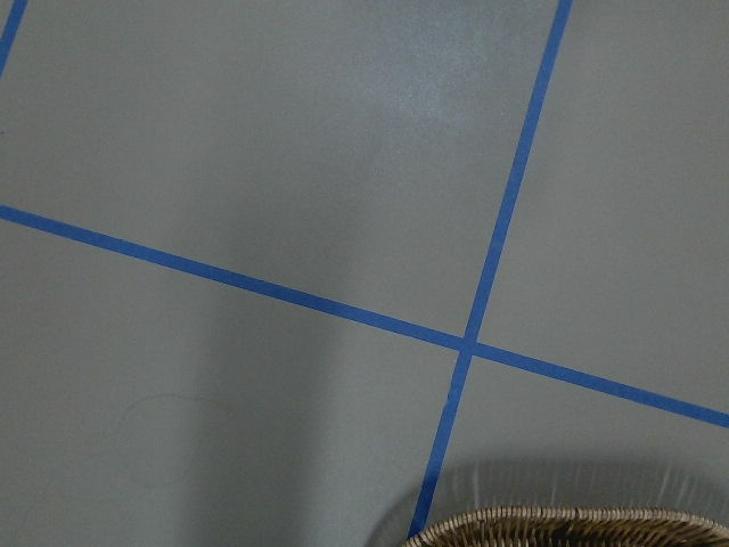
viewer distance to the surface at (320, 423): 38.4 centimeters.
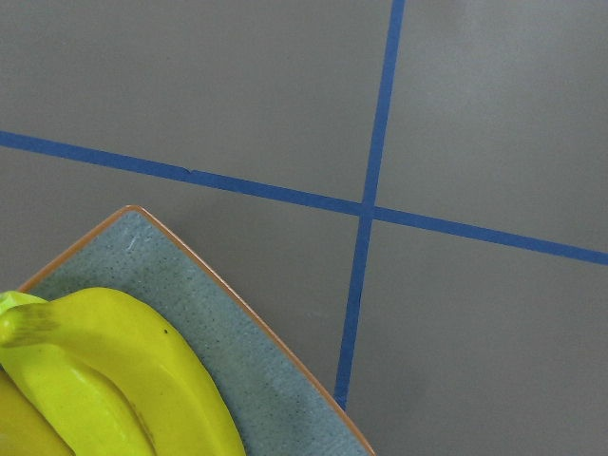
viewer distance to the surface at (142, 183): 31.0 centimeters.
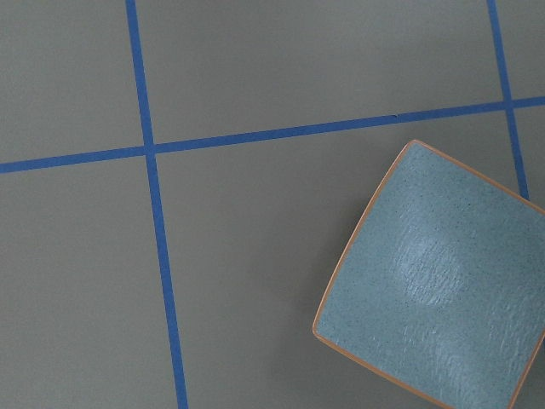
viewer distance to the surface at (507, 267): 38.6 centimeters.
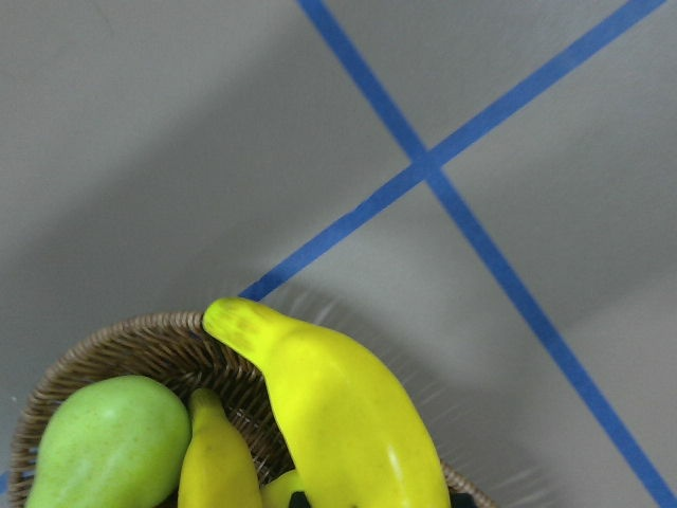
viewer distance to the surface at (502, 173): 24.3 centimeters.
